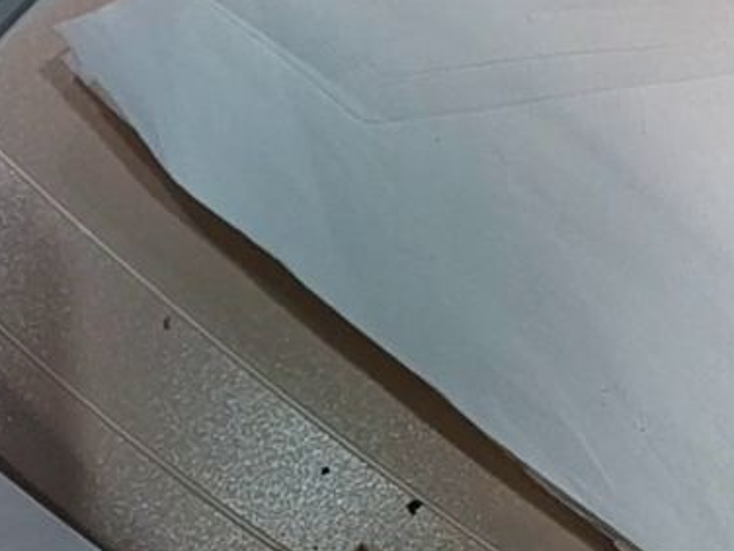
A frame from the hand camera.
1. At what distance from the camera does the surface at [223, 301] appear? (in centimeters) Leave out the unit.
10.2
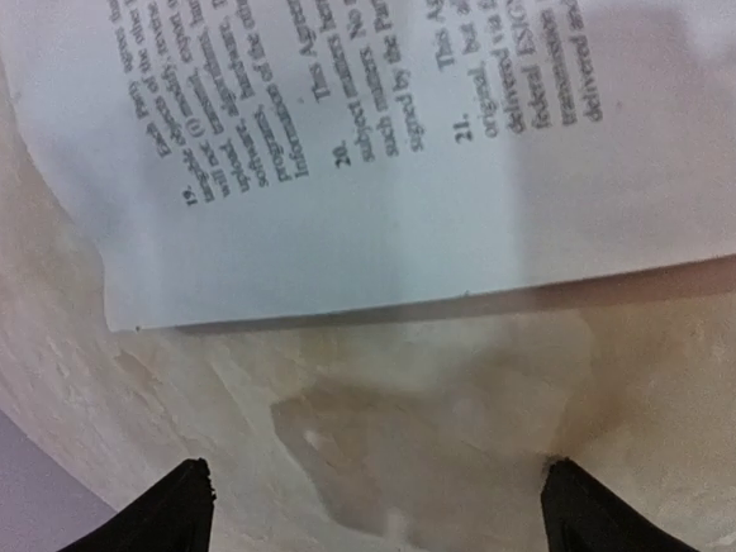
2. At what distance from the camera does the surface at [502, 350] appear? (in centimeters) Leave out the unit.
8.6
